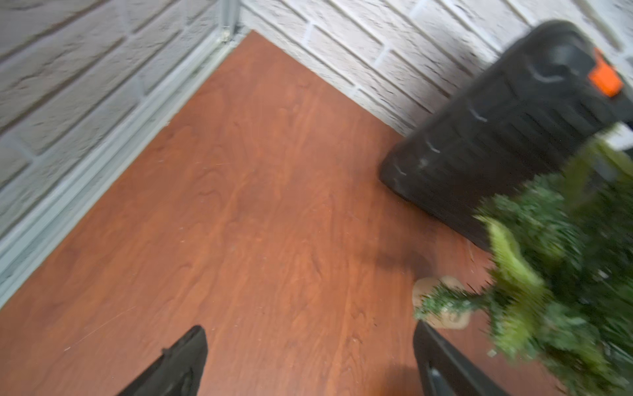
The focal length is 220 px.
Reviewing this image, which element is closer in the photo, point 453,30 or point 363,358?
point 363,358

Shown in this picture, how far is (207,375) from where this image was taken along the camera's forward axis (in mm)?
239

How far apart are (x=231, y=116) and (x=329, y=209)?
0.695 ft

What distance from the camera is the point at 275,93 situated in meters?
0.410

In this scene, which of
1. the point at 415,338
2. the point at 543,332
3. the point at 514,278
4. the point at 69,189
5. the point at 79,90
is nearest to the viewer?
the point at 415,338

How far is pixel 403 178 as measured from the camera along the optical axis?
0.393 m

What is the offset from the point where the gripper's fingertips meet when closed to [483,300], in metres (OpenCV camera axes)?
(0.172, 0.040, 0.127)

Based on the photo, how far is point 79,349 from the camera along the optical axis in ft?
0.687

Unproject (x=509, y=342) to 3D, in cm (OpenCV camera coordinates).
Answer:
(16.3, 10.6, 18.2)

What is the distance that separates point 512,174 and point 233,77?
18.14 inches

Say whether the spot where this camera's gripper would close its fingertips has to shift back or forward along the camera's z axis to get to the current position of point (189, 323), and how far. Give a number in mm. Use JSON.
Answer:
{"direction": "forward", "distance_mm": 152}

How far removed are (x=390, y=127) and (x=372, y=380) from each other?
0.457 metres

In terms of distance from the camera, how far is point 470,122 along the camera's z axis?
28.5cm

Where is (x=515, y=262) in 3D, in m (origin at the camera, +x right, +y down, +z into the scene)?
(0.169, 0.045, 0.184)

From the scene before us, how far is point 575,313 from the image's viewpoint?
17.7cm

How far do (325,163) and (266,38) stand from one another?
278mm

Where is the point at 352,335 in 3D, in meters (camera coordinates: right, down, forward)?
(0.057, 0.174, 0.314)

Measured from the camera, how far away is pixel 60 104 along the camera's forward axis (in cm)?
22.7

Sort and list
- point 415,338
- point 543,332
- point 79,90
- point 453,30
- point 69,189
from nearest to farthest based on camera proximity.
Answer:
1. point 415,338
2. point 543,332
3. point 79,90
4. point 69,189
5. point 453,30

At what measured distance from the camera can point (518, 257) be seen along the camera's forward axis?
21.1 cm

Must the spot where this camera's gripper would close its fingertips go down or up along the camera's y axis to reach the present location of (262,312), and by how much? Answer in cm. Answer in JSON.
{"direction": "down", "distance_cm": 7.7}

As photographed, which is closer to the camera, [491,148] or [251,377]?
[251,377]

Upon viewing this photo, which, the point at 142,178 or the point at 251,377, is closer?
the point at 251,377

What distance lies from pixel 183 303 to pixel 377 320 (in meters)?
0.267

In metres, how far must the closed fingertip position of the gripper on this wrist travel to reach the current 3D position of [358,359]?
0.268

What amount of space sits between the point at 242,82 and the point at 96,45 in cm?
19.3

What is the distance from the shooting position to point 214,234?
11.34 inches
